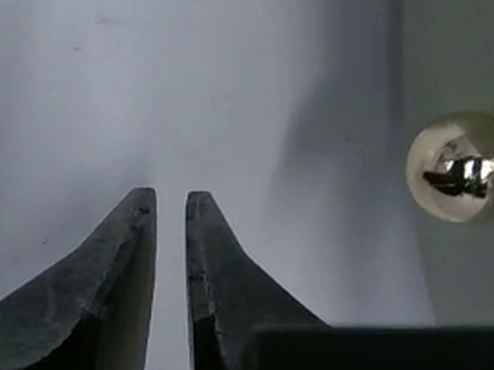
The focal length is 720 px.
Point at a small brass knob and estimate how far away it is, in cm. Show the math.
Location: (465, 170)
Endpoints: (464, 113), (464, 221)
Apparent size = 221 - 113 = 108 px
Real size ≈ 2.1 cm
Depth = focal length × real size / apparent size = 720 × 2.1 / 108 = 14.0 cm
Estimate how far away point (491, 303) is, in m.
0.163
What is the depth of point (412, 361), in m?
0.033
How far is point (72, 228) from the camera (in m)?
0.182
